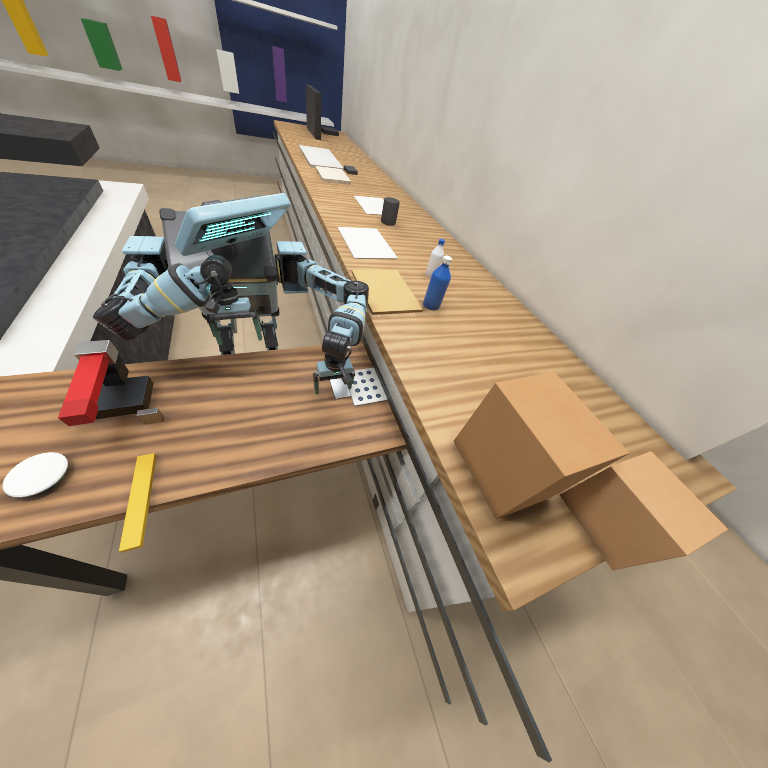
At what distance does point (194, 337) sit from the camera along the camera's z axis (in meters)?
2.191

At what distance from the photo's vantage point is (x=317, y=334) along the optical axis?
246.3 centimetres

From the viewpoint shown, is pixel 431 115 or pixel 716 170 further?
pixel 431 115

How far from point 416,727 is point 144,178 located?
6.174m

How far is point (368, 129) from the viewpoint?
283.6 centimetres

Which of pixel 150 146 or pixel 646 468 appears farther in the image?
pixel 150 146

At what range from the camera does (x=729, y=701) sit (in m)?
1.311

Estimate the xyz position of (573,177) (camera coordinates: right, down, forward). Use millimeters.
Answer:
(752, -819, 1113)

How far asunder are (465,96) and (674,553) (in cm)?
220.1

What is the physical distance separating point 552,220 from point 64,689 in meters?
2.608

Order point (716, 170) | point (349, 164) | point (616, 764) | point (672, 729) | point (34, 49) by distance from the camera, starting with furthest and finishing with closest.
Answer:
point (34, 49) > point (349, 164) > point (672, 729) > point (616, 764) > point (716, 170)

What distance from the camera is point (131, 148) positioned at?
4.113 m

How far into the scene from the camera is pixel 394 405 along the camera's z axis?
1.020m

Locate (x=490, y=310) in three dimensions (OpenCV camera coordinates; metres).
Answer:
(0.502, -0.346, 1.322)

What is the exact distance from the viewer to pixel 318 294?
2.215 metres

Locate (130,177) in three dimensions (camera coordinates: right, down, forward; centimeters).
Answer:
(-350.6, -285.6, 388.3)

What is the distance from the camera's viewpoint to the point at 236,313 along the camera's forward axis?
32.91 inches

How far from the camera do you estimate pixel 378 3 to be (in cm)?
230.3

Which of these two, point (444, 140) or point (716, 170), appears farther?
point (444, 140)

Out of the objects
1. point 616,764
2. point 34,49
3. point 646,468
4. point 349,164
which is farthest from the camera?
point 34,49

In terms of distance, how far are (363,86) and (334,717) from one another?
15.022 ft

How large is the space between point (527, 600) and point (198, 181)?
5.898 metres

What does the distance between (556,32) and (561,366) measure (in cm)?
130.2
